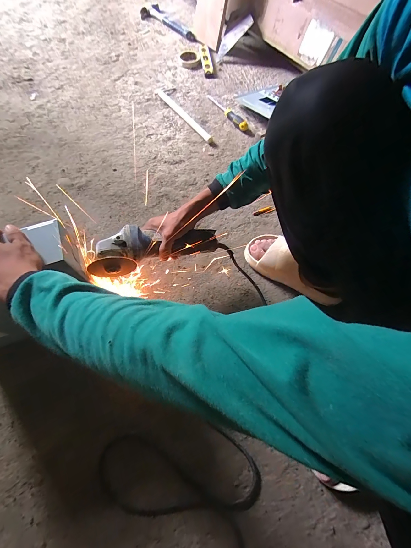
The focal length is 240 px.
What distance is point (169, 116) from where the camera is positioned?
0.878 m

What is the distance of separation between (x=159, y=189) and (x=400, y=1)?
60.6 cm

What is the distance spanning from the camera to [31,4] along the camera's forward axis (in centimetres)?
115.5

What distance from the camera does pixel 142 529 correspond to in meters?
0.418

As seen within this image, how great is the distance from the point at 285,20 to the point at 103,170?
81.9cm

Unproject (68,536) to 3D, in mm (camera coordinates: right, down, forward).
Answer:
(-231, 442, 407)

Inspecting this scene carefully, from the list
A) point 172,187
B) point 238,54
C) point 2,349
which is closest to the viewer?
point 2,349

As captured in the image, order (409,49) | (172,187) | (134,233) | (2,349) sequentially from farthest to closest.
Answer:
(172,187) > (2,349) > (134,233) > (409,49)

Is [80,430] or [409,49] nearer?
[409,49]

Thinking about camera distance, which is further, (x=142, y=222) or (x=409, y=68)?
(x=142, y=222)

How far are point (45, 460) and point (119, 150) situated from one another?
83.9 cm

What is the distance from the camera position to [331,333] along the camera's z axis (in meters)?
0.134

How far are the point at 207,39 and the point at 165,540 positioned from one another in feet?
5.022

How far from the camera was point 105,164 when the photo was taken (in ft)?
2.555

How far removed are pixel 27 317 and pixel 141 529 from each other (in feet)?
1.435

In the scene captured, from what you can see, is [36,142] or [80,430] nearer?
[80,430]

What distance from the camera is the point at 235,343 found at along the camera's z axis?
0.151 metres

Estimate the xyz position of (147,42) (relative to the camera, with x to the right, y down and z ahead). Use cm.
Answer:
(-24.8, -99.3, 103.7)

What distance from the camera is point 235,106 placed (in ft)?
2.877

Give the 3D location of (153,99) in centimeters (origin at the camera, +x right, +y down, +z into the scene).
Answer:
(-19.1, -64.1, 88.9)

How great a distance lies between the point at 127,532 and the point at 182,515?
3.72 inches

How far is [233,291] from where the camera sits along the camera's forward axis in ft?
2.006

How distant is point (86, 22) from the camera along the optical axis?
1116 mm
